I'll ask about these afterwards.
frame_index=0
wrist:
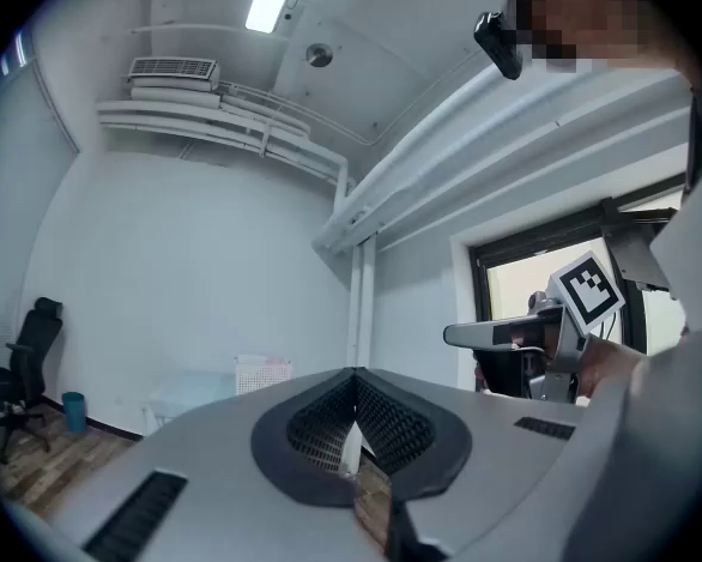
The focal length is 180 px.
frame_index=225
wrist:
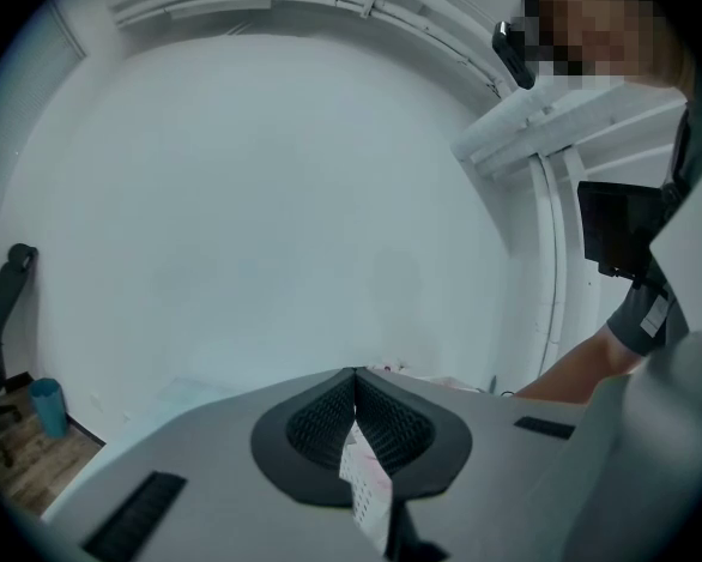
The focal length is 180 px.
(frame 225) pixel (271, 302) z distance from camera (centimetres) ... 54
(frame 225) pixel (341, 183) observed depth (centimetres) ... 61
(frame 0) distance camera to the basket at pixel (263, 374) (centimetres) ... 94
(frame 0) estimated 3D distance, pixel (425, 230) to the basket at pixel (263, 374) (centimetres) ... 146
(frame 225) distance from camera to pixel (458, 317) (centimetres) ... 76
